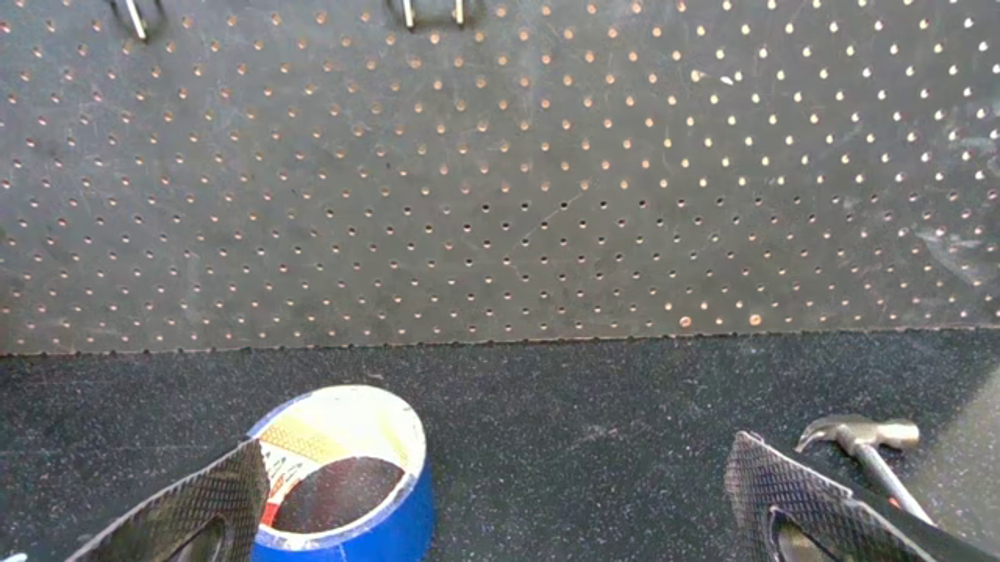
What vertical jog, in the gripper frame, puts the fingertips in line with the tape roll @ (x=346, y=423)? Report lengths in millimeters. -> 128 millimeters down
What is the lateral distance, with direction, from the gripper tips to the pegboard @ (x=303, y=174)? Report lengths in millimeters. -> 131 millimeters left
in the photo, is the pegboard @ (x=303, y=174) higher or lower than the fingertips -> higher
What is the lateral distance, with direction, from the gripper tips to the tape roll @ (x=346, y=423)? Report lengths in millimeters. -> 87 millimeters left
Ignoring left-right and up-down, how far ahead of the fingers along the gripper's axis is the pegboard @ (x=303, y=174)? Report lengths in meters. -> 0.251 meters
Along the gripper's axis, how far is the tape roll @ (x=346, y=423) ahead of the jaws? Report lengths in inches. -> 5.5 inches
